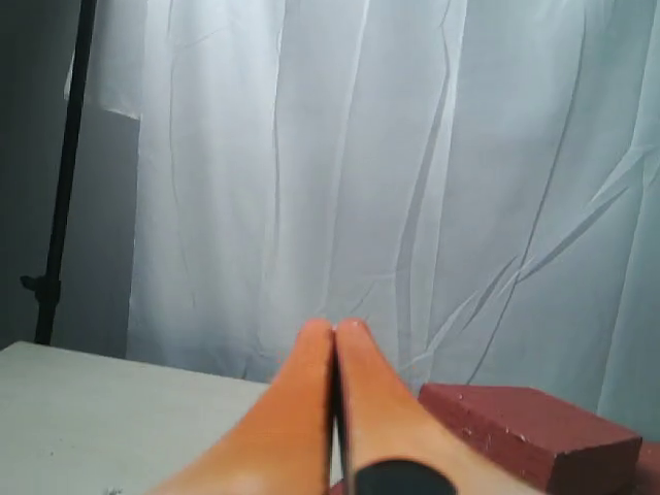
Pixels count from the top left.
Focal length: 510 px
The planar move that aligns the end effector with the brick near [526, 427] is 15.3cm to the right and 21.7cm down.
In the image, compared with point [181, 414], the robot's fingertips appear higher.
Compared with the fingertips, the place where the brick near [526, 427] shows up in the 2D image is lower.
